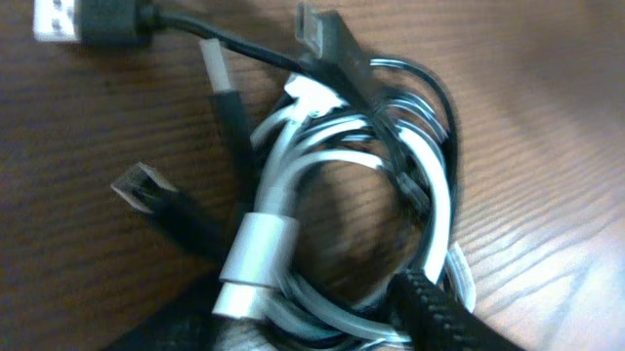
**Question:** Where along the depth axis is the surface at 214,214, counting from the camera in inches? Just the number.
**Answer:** 4.0

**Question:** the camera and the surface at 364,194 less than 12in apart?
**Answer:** Yep.

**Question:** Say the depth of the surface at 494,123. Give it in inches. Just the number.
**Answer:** 6.5

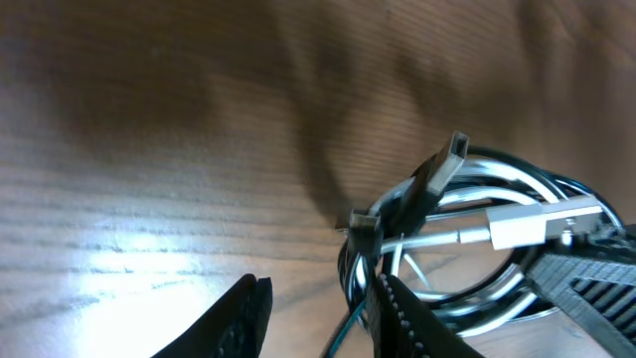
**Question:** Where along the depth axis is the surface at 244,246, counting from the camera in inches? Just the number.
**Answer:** 6.4

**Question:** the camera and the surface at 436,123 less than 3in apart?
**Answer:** Nope.

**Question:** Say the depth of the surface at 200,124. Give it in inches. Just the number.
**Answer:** 5.5

